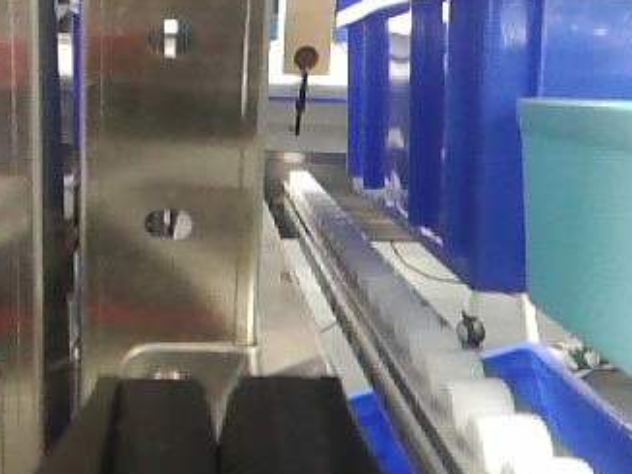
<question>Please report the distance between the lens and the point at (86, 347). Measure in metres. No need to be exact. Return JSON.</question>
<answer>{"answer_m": 0.26}</answer>
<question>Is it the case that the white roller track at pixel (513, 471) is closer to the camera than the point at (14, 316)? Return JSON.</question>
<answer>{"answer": false}</answer>
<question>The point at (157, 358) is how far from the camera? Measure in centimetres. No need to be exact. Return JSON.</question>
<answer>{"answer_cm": 26}</answer>
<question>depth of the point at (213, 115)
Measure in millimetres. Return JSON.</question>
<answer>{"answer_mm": 241}</answer>
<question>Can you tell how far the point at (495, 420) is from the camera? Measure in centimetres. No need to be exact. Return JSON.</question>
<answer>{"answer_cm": 36}</answer>
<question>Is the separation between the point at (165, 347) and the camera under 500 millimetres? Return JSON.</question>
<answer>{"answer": true}</answer>
